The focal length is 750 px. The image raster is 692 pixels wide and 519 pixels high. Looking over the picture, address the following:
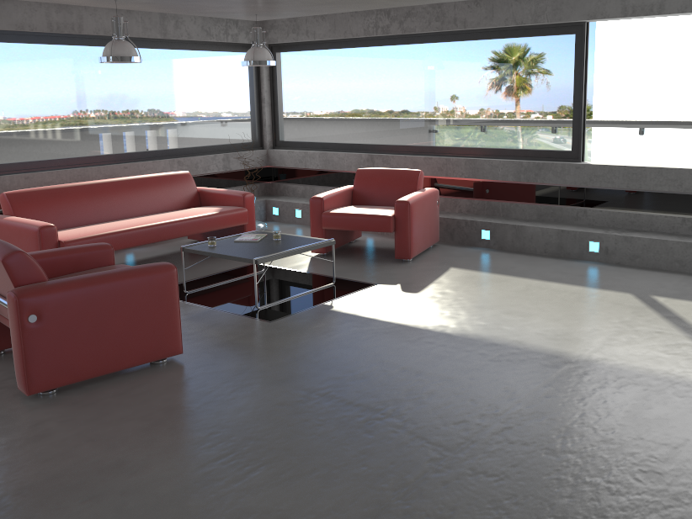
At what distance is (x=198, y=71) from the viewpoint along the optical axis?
9.93 meters

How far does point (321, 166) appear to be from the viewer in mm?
10290

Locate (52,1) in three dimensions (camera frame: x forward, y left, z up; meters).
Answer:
(6.94, 2.71, 2.39)

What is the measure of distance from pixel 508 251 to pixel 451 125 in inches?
73.4

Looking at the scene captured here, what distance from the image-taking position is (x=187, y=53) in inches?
384

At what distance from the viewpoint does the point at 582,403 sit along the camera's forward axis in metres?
4.24

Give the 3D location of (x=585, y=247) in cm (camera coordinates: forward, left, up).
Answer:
(769, -250, 12)

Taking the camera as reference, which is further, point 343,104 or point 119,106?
point 343,104

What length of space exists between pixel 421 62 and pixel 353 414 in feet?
19.9

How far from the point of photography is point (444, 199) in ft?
29.9

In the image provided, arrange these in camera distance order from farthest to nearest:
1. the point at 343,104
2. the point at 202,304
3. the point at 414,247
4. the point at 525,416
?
the point at 343,104 → the point at 414,247 → the point at 202,304 → the point at 525,416

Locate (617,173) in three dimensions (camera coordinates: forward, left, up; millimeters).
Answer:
(7713, -2853, 901)

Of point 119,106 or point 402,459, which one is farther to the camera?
point 119,106

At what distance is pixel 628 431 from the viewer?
387 centimetres

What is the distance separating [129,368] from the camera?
5.01 metres

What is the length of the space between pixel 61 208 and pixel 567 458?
18.9ft

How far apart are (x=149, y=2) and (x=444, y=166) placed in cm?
385

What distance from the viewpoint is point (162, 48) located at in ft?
30.8

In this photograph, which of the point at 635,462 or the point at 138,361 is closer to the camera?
the point at 635,462

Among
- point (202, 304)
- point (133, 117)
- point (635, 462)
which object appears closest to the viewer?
point (635, 462)

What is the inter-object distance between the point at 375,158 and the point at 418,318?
164 inches

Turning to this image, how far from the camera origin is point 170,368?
5003 millimetres

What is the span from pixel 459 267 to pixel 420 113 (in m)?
2.62
